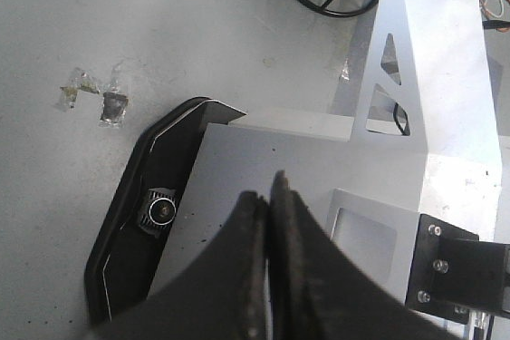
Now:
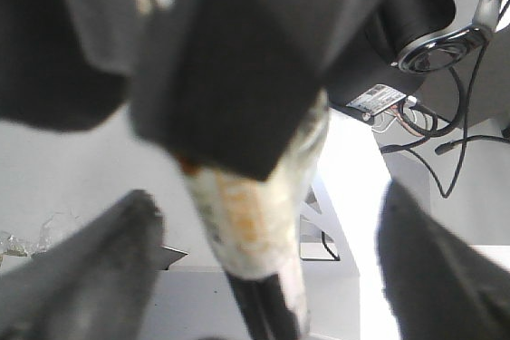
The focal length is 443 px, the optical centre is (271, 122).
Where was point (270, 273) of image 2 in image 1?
moved
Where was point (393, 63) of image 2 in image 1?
out of view
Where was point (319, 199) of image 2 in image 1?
[401, 68]
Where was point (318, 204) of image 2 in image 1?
[399, 75]
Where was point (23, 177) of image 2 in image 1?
[95, 17]
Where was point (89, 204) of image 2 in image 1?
[156, 53]
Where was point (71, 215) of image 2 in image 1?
[139, 61]
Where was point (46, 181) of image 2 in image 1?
[117, 25]
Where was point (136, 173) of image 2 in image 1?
[202, 30]
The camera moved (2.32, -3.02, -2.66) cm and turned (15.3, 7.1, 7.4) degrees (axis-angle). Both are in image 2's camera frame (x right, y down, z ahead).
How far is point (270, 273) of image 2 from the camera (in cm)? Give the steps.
Match in image 1: it moved, so can't triangulate
Depth ≈ 10.9 cm
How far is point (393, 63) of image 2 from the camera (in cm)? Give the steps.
Match in image 1: out of view, so can't triangulate
Depth ≈ 43.5 cm
